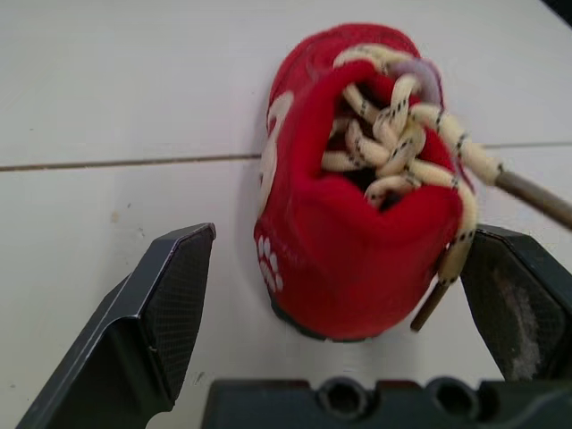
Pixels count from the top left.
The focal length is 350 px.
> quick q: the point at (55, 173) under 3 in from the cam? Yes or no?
no
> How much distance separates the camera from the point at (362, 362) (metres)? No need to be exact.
approximately 0.11 m
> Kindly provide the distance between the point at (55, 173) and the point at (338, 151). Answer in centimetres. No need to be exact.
approximately 11 cm
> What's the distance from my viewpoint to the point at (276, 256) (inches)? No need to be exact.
approximately 4 in
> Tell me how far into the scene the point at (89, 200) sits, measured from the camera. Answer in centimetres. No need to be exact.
approximately 13 cm
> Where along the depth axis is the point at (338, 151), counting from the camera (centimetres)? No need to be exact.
approximately 10 cm
